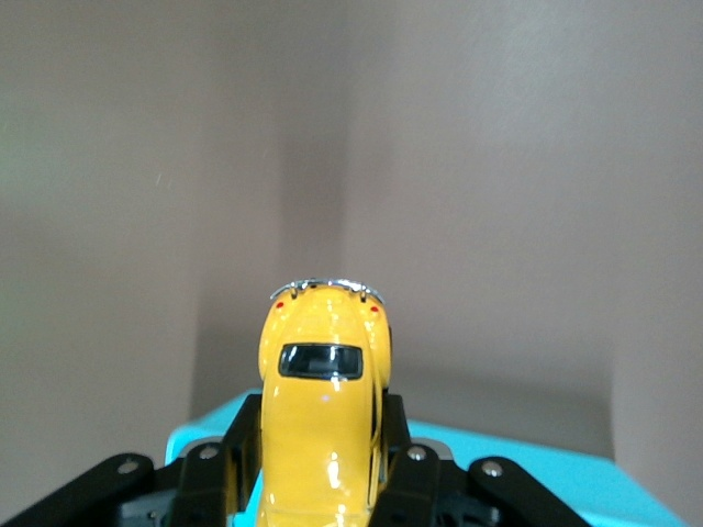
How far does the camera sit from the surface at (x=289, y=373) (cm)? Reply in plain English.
In camera coordinates, the surface at (x=289, y=373) has a depth of 14 centimetres.

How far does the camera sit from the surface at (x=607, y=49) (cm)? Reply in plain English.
In camera coordinates, the surface at (x=607, y=49) has a depth of 30 centimetres.

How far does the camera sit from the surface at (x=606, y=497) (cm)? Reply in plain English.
In camera coordinates, the surface at (x=606, y=497) has a depth of 23 centimetres.

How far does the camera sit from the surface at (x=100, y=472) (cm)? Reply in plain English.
In camera coordinates, the surface at (x=100, y=472) has a depth of 11 centimetres.

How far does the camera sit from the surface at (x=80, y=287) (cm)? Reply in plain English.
In camera coordinates, the surface at (x=80, y=287) has a depth of 37 centimetres.

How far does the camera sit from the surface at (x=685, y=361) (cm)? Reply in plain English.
In camera coordinates, the surface at (x=685, y=361) has a depth of 30 centimetres.

